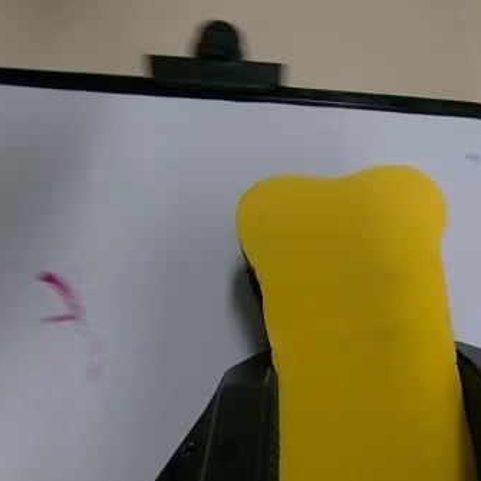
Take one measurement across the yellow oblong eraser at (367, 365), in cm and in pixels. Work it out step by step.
Actual size ≈ 2.9 cm
Edges: (277, 378), (456, 353)
Size in the image = √((456 - 277)² + (378 - 353)²) = 181 px
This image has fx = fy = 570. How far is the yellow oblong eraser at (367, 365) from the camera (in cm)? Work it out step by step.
Distance = focal length × actual size / size in the image = 570 × 2.9 / 181 = 9.1 cm
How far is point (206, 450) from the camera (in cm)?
7.1
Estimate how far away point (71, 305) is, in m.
0.106
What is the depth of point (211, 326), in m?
0.108
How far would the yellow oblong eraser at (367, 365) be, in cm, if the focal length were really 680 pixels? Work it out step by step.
Distance = focal length × actual size / size in the image = 680 × 2.9 / 181 = 10.9 cm
